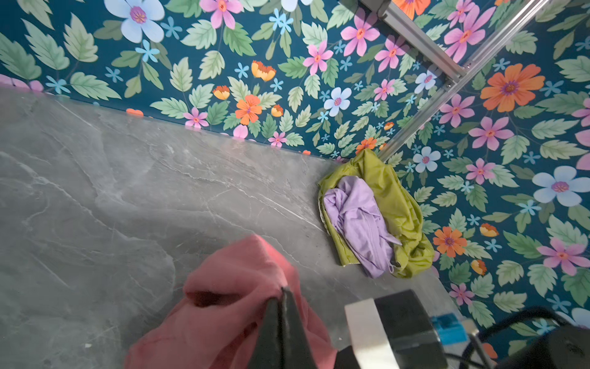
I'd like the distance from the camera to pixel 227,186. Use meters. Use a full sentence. The z-distance from the camera to pixel 227,186 is 0.458 m.
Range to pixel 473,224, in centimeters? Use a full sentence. Pixel 473,224 lies at roughly 61.6 cm from the camera.
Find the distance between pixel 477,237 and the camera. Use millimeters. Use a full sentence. Pixel 477,237 has a depth from the camera of 605 mm.
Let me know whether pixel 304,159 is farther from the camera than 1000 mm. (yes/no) no
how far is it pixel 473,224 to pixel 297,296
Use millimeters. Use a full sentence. Taking depth into account, pixel 473,224 and pixel 297,296 are 749 mm apart.
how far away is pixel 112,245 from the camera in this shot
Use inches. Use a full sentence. From the lens, pixel 112,245 is about 11.6 in away.
